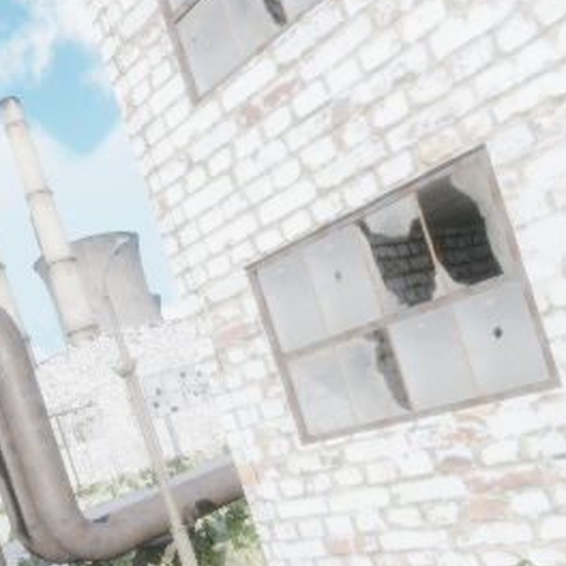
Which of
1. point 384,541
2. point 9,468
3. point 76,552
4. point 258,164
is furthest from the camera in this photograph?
point 9,468

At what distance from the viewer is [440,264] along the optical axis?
1333 centimetres

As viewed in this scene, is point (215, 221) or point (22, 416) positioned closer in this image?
point (215, 221)

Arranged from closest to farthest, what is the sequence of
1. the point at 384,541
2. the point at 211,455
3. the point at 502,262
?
the point at 384,541 → the point at 502,262 → the point at 211,455

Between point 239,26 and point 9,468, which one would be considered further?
point 239,26

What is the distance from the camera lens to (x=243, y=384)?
8084 millimetres

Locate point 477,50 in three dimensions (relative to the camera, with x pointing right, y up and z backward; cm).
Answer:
(151, 177, -620)

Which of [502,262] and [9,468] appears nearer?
[9,468]

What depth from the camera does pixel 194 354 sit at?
40257 mm

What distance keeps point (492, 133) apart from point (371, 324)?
6.51 ft

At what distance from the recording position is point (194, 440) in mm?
37957

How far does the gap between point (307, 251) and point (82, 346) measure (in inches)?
1093

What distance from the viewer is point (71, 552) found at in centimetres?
939

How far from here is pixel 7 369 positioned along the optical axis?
9.59m

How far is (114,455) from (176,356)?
7036 millimetres

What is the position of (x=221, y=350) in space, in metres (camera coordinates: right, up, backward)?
(-0.77, -0.86, -8.25)

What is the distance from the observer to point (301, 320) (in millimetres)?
9729

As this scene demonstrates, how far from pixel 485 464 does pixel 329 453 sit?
174 cm

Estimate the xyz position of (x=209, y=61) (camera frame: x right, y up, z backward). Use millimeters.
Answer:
(-1085, 2910, -10115)

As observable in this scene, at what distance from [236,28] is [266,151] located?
4014 mm

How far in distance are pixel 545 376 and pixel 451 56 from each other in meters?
9.82

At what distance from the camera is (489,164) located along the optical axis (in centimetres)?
622

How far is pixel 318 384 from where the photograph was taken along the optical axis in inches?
376
